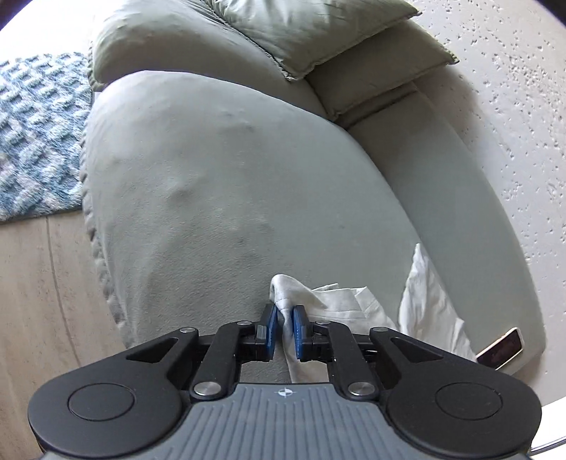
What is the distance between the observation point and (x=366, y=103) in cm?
62.6

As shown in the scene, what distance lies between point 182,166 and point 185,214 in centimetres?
4.3

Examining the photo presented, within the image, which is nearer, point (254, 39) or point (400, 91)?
point (254, 39)

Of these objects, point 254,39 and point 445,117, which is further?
point 445,117

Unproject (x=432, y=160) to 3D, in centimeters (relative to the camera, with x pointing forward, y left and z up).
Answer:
(58.4, -38.6, 22.6)

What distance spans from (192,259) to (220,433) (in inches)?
4.96

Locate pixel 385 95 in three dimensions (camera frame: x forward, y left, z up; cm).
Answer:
(60.9, -28.0, 42.3)

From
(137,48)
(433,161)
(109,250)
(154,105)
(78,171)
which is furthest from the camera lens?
(433,161)

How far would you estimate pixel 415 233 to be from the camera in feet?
1.745

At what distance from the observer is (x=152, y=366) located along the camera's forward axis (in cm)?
6.2

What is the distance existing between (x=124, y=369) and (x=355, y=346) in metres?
0.073

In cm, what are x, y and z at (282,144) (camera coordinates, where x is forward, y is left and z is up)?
(30.6, 0.5, 12.6)

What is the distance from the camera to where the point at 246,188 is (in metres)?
0.213

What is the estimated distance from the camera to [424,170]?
0.593m

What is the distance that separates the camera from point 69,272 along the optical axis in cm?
36.5

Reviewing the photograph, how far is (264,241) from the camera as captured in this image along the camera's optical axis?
19.7cm

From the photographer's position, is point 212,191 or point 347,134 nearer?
point 212,191

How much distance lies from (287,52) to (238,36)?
0.119 m

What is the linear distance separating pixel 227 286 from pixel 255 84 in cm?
41.4

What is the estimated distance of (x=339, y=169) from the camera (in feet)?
1.302

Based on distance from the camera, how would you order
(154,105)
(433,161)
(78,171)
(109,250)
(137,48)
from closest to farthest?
(109,250) → (154,105) → (137,48) → (78,171) → (433,161)

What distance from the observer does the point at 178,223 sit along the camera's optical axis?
6.36 inches

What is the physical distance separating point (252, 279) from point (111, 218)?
113mm
